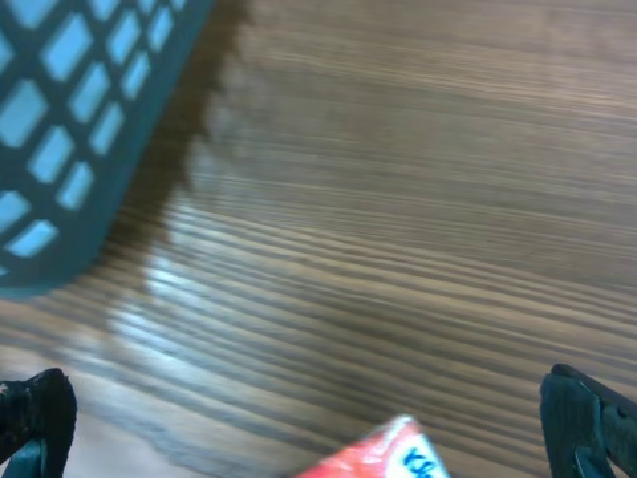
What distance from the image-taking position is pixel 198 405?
0.641 feet

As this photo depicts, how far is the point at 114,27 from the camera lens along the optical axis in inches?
7.47

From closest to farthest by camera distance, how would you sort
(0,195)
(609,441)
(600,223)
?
(609,441) → (0,195) → (600,223)

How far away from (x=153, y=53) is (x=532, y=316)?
9.44 inches

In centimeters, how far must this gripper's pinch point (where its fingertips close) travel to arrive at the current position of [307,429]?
10.7

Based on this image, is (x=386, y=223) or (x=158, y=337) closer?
(x=158, y=337)

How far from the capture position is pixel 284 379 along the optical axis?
7.86 inches

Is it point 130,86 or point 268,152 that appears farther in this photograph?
point 268,152

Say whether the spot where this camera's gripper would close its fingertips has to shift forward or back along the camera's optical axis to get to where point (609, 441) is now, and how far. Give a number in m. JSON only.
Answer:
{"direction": "back", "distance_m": 0.026}

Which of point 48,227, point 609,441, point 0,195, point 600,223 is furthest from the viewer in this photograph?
point 600,223

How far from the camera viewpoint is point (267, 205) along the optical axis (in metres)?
0.244

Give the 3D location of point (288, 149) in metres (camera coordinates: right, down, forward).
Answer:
(-0.018, -0.054, 0.263)

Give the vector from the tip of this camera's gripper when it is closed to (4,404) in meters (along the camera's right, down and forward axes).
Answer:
(-0.052, -0.006, -0.023)

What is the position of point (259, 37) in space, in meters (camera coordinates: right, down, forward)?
(-0.043, -0.146, 0.312)

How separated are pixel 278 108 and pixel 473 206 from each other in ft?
0.447

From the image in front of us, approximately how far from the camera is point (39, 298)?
0.221 metres

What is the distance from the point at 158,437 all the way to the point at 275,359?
0.061 meters

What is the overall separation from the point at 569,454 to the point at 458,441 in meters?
0.116

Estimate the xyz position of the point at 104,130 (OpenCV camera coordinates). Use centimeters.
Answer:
(-10.0, -5.1, 20.1)

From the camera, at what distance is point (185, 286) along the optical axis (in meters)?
0.222

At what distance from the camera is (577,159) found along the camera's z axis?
10.02 inches

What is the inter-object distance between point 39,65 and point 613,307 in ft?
0.887

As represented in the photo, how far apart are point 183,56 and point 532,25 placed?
25.2 cm

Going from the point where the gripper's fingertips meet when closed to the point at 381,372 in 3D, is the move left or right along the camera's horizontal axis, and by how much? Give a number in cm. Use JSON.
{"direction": "right", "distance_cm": 3.0}

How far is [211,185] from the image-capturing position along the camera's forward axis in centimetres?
25.1

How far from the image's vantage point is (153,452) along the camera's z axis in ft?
0.612

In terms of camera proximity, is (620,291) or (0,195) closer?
(0,195)
